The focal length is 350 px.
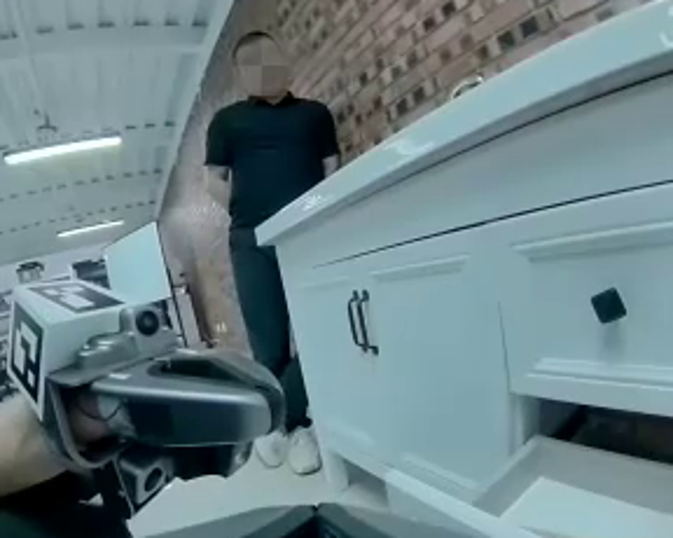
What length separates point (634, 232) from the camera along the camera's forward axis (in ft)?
0.954

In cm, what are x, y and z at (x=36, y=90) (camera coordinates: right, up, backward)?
(-274.4, 181.2, -259.9)

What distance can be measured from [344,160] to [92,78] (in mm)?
2986

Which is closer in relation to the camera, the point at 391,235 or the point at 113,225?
the point at 391,235

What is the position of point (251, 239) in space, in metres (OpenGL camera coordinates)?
(-0.288, 0.104, -1.191)

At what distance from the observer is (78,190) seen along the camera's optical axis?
13.916 ft

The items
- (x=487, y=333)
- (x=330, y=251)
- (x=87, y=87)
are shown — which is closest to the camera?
(x=487, y=333)

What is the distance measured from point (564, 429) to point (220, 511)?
1054mm

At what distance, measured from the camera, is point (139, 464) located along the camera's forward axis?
18.0cm

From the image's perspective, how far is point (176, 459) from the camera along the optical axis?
200mm

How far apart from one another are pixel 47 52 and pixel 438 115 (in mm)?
3445

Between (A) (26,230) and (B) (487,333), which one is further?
(A) (26,230)

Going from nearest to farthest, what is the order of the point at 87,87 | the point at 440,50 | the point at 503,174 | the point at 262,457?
the point at 503,174 → the point at 440,50 → the point at 262,457 → the point at 87,87

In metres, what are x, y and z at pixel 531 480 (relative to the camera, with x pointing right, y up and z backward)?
(0.269, -0.273, -0.389)

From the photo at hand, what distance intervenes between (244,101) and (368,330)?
1.072 meters

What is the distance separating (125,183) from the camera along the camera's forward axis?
456.8 cm

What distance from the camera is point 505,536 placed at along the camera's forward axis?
0.633 ft

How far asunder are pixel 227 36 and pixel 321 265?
2431mm

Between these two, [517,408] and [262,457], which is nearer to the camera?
[517,408]

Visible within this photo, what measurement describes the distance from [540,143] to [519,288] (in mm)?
168

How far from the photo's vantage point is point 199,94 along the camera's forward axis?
311.2 cm

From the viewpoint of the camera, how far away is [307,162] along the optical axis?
128.6 centimetres

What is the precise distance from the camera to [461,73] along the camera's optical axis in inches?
37.48
